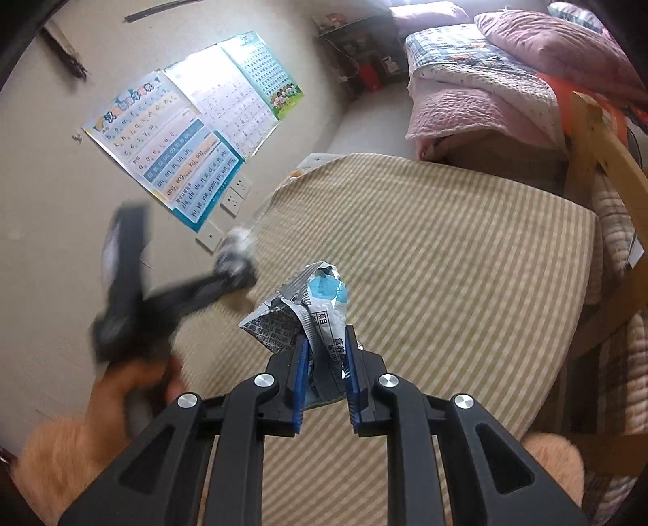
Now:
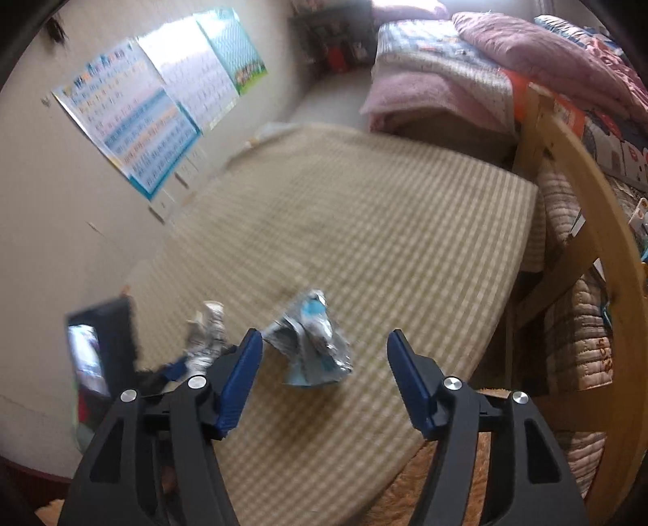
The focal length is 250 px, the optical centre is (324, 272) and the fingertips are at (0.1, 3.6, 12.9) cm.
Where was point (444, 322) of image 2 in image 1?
[504, 383]
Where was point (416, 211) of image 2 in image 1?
[476, 256]
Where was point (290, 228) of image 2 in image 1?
[344, 277]
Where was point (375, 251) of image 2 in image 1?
[435, 304]
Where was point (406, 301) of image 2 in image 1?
[466, 361]
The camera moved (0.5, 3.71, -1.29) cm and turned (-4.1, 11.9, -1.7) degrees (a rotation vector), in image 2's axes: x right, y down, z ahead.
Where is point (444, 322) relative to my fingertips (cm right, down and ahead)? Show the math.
Same point in image 1: (504, 383)
Lens distortion: too large to triangulate
Depth by eye ≈ 18.5 cm
Right of the camera ≈ 9.8 cm
Down from the camera ≈ 4.1 cm
Offset = (right, down, depth) - fingertips = (9.8, 4.1, 18.5) - (0.1, 3.6, 12.9) = (9.7, 0.5, 5.6) cm
Would closing now pinch that exact spot? no
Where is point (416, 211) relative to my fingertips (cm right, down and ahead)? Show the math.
Same point in image 1: (476, 256)
Lens distortion: too large to triangulate
Depth by eye ≈ 24.5 cm
Right of the camera ≈ 9.7 cm
Down from the camera ≈ -6.4 cm
Offset = (right, down, depth) - fingertips = (9.7, -6.4, 24.5) - (0.1, 3.6, 12.9) = (9.6, -10.0, 11.6) cm
Would closing now pinch that exact spot? no
